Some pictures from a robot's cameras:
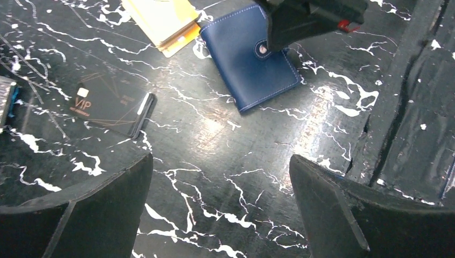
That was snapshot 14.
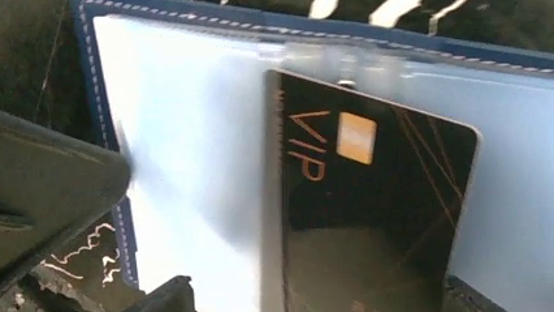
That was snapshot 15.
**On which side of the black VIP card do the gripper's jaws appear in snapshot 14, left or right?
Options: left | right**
right

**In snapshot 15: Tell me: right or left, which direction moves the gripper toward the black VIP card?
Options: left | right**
right

